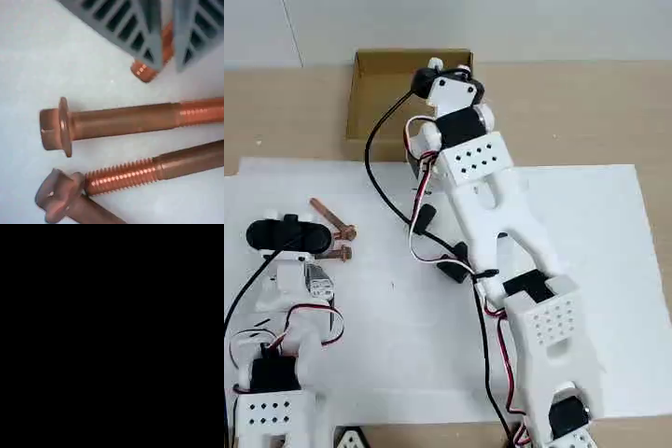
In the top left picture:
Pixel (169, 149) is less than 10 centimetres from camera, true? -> No.
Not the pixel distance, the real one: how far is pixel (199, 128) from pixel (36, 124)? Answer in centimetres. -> 12 centimetres.
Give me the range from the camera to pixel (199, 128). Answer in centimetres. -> 16 centimetres.
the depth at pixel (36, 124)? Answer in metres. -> 0.16 metres.
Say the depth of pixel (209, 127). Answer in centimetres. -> 16 centimetres.
